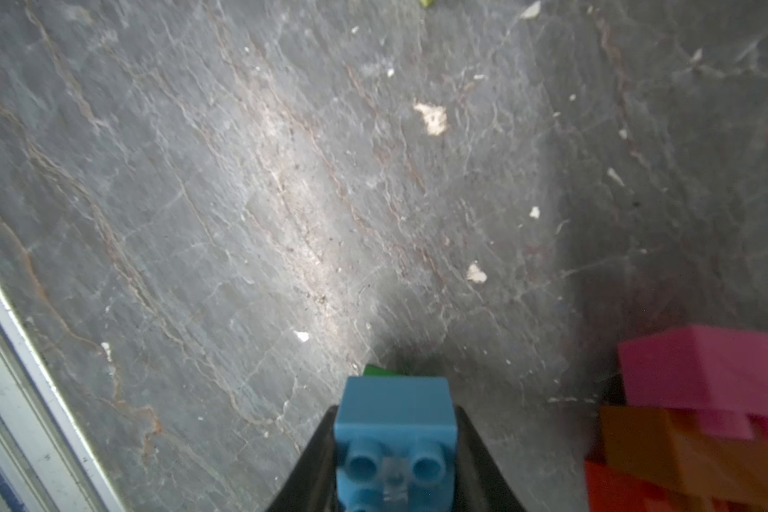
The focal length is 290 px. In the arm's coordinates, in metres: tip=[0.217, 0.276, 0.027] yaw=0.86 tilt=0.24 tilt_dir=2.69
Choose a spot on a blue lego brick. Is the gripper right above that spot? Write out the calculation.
Blue lego brick: pixel (396, 431)
Spot straight below the gripper: (402, 419)
Error right in the image ≈ 0.000 m
Error up in the image ≈ 0.013 m (measured parallel to the ground, though from here the point appears below the landing spot)
Image right, in the arm's axes = (cos(yaw), sin(yaw)) = (cos(0.86), sin(0.86)) = (0.652, 0.758)
Image up, in the arm's axes = (-sin(yaw), cos(yaw)) = (-0.758, 0.652)
Move = error right × image right + error up × image up = 0.000 × (0.652, 0.758) + 0.013 × (-0.758, 0.652) = (-0.010, 0.008) m
New position = tip + move = (0.217, 0.276) + (-0.010, 0.008) = (0.207, 0.284) m
Length of the move = √((-0.010)² + 0.008²) = 0.013 m
Lined up (within 0.02 m)? 0.013 < 0.02, so yes
